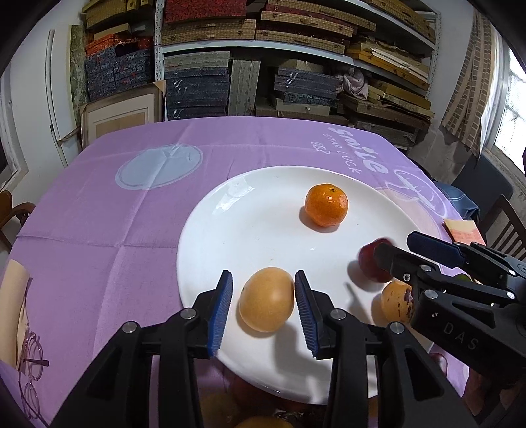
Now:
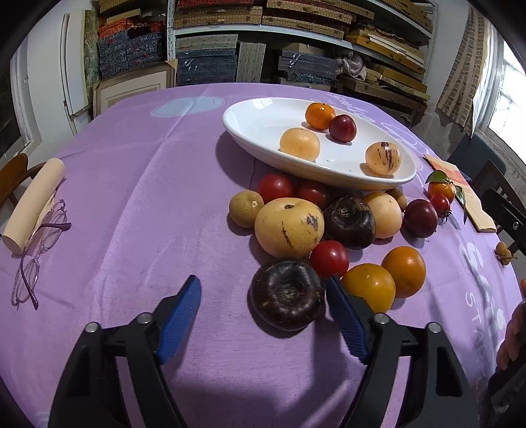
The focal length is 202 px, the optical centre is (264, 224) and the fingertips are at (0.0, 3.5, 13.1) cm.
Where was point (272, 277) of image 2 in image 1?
out of view
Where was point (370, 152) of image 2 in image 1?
[388, 304]
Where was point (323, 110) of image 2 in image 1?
[330, 201]
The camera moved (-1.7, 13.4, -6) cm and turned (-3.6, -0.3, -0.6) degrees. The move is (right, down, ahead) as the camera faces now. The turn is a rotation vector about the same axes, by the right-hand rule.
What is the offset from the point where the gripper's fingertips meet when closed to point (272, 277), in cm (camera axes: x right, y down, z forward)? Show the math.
In image 1: out of view, so can't triangulate
Depth by eye ~ 11.0 cm
Right of the camera = (x - centre x) * depth / focal length = (272 - 264) * 11.0 / 202 = 0.4 cm
Down from the camera = (y - centre y) * depth / focal length = (277 - 224) * 11.0 / 202 = 2.9 cm
From the fingertips = (right, down, depth) - fingertips = (0.4, 2.9, 11.0) - (0.0, 3.5, 13.1) = (0.4, -0.6, -2.1) cm
Is that point where the fingertips would close? maybe
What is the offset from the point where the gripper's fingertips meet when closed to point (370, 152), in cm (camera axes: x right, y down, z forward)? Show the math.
In image 1: (388, 304)
Lens distortion: too large to triangulate
Depth by eye ~ 19.4 cm
Right of the camera ~ 11.9 cm
Down from the camera ~ -8.1 cm
From the fingertips = (right, down, depth) - fingertips = (11.9, -8.1, 19.4) - (0.0, 3.5, 13.1) = (11.9, -11.6, 6.3) cm
Is that point where the fingertips would close? no
